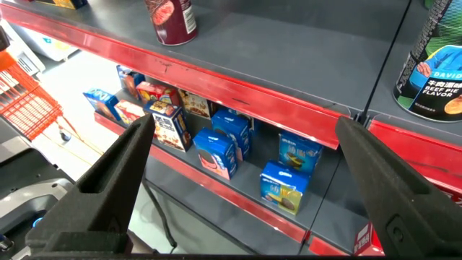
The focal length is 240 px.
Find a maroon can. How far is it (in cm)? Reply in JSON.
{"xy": [170, 11], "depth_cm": 33.0}
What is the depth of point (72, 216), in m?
0.070
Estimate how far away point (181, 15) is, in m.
0.338
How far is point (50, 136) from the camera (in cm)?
171.0
